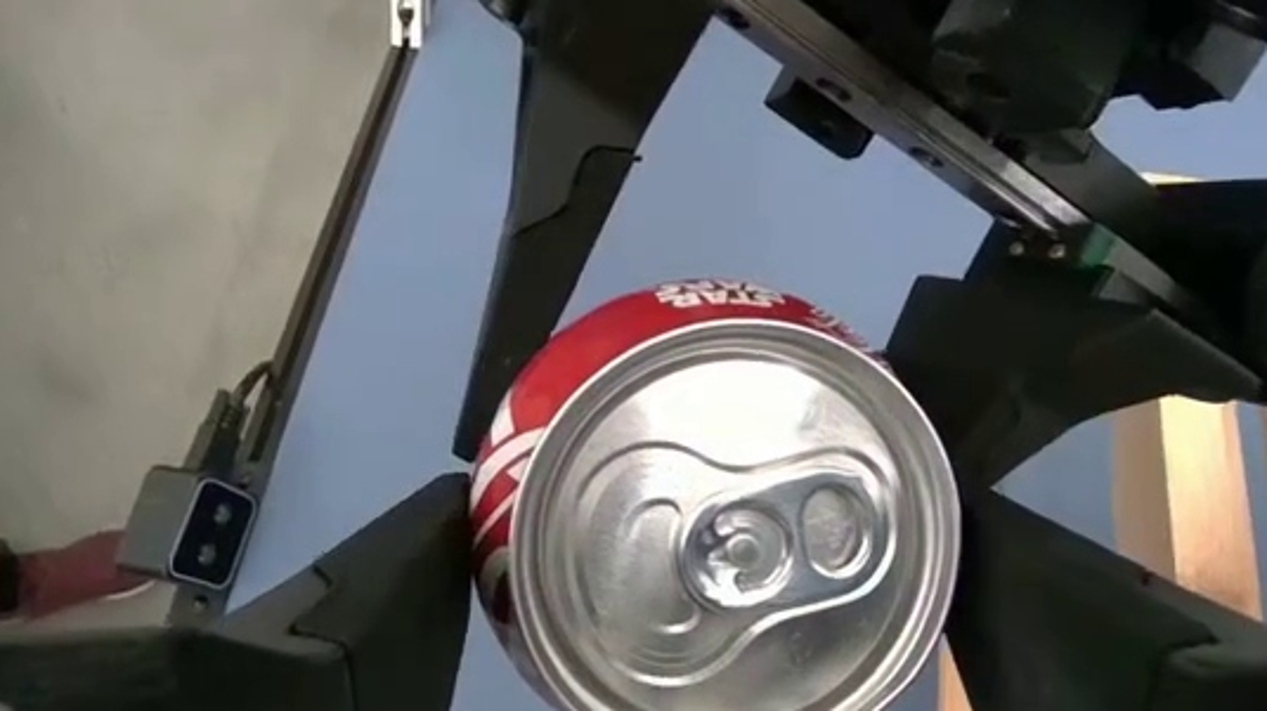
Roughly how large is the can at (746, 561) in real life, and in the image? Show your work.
Real span ≈ 5.9 cm
Edges: (539, 354), (888, 703)
Span in pixels = sqrt((888 - 539)^2 + (703 - 354)^2) = 494 px
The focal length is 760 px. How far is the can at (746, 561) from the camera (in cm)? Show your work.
Distance from the camera = focal length * real span / span in pixels = 760 * 5.9 / 494 = 9.1 cm
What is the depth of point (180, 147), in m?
1.513
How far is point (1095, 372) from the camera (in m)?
0.121
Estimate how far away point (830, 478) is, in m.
0.088
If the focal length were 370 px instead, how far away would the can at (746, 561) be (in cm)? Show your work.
Distance from the camera = focal length * real span / span in pixels = 370 * 5.9 / 494 = 4.4 cm
